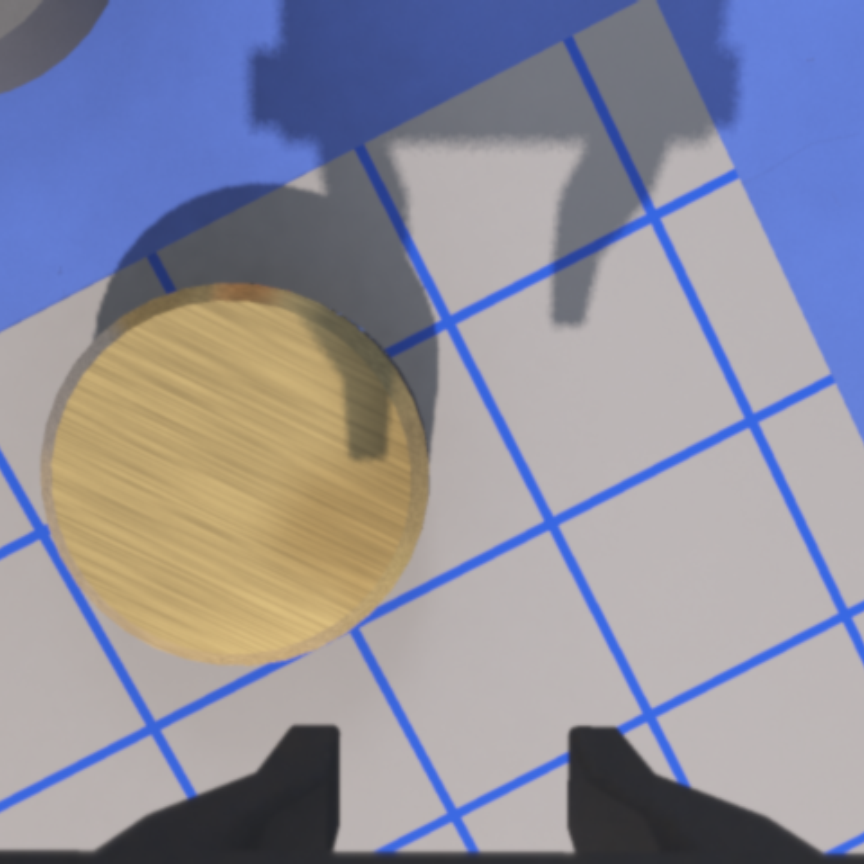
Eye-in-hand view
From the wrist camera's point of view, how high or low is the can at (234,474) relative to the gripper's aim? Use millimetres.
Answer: 43 mm up in the tool frame.
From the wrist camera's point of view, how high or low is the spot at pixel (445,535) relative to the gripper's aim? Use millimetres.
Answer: 24 mm up in the tool frame.
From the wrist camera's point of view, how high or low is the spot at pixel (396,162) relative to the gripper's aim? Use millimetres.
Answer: 118 mm up in the tool frame.
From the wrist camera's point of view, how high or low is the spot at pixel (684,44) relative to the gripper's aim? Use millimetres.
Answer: 147 mm up in the tool frame.
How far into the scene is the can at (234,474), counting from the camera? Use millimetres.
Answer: Looks like 195 mm.
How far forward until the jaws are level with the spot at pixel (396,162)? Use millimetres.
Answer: The spot at pixel (396,162): 89 mm.
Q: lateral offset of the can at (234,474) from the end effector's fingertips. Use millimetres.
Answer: Roughly 46 mm left for the can at (234,474).
